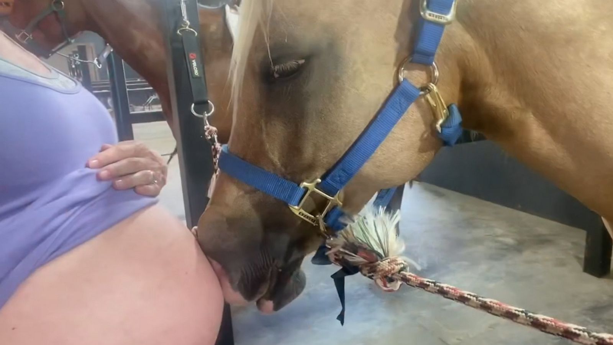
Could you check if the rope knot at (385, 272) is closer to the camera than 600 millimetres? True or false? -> false
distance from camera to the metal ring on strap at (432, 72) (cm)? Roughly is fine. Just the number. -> 79
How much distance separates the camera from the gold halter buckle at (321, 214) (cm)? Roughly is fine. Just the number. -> 87
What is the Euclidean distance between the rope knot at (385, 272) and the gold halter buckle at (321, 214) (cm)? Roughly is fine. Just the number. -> 13
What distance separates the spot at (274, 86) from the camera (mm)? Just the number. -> 826
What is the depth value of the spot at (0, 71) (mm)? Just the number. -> 747
